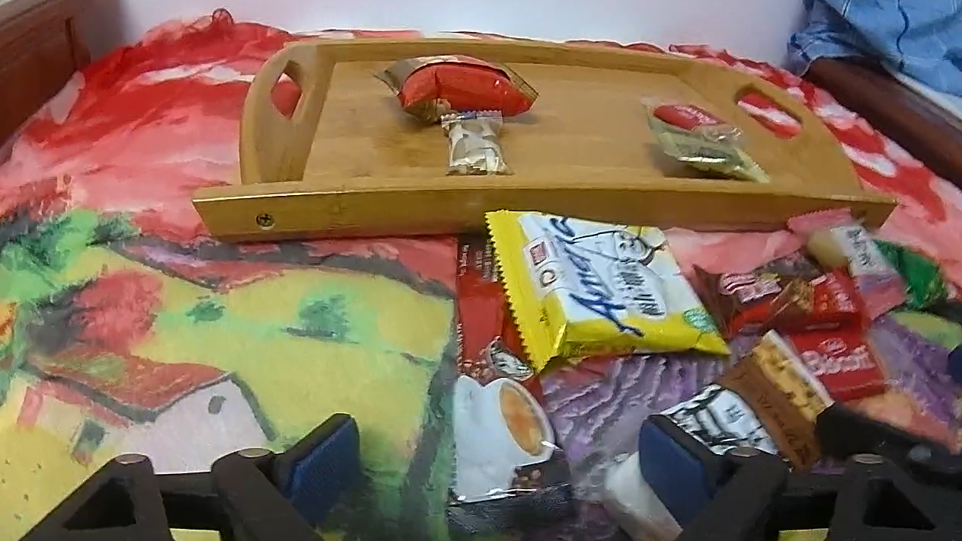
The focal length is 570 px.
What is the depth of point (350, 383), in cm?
18.9
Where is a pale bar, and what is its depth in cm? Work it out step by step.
Location: (476, 148)
Opposite edges: (448, 148), (498, 143)
Apparent size = sqrt((498 - 448)^2 + (148 - 143)^2) = 50 px
Actual size ≈ 2.5 cm
Depth = focal length * actual size / apparent size = 570 * 2.5 / 50 = 28.5 cm
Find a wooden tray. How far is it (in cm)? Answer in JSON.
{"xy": [354, 201], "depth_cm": 23.0}
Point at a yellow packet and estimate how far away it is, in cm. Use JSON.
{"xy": [598, 289], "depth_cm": 21.1}
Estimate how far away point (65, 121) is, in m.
0.387
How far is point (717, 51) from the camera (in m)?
0.685
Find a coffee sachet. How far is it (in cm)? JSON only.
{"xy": [503, 422], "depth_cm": 17.0}
